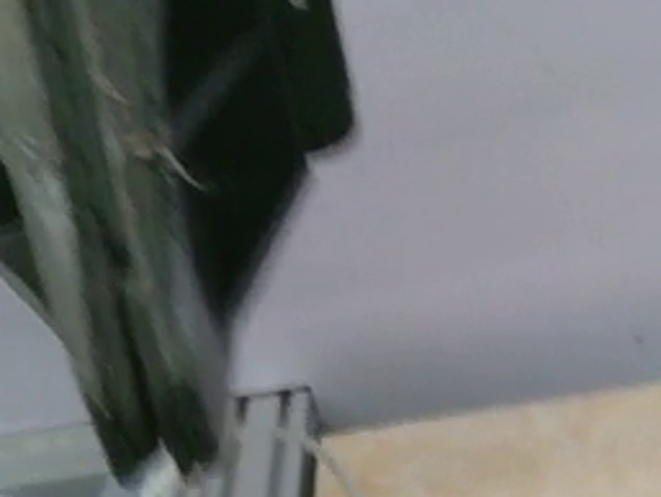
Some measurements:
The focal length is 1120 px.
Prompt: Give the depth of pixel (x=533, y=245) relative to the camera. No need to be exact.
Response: 67 cm

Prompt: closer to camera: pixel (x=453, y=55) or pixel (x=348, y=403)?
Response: pixel (x=453, y=55)

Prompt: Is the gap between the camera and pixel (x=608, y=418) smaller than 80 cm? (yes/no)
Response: yes

